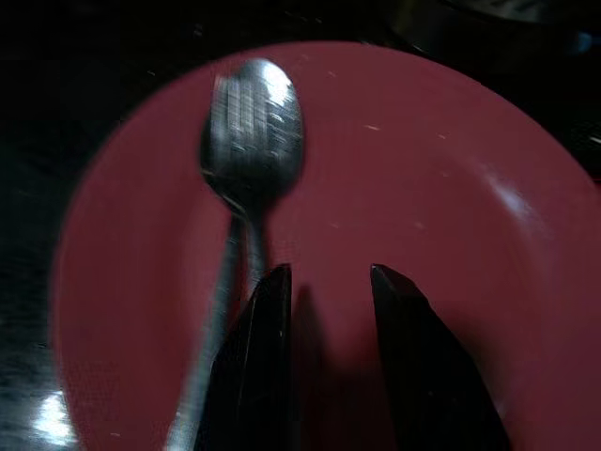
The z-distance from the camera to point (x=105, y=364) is 11 cm.
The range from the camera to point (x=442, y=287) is 14 cm.
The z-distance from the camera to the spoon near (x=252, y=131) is 15 cm.
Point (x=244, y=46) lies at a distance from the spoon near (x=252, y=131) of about 7 cm.
